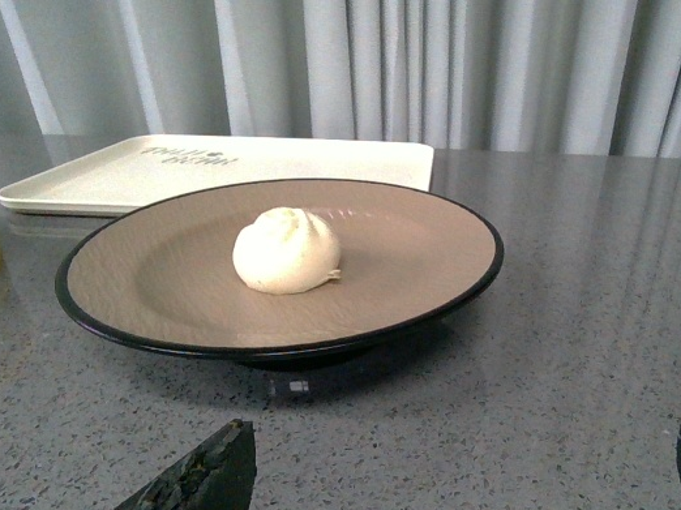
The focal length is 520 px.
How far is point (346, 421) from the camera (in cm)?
22.8
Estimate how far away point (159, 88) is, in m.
0.677
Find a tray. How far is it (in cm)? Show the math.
Position in the image: (144, 170)
Endpoints: (8, 185), (432, 150)
Span in the image = sqrt((432 - 8)^2 + (185 - 150)^2) = 425 px
Physical span ≈ 43.7 cm
Distance from the camera = focal length * physical span / span in the image = 520 * 43.7 / 425 = 53.5 cm
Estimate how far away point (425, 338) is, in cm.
28.9
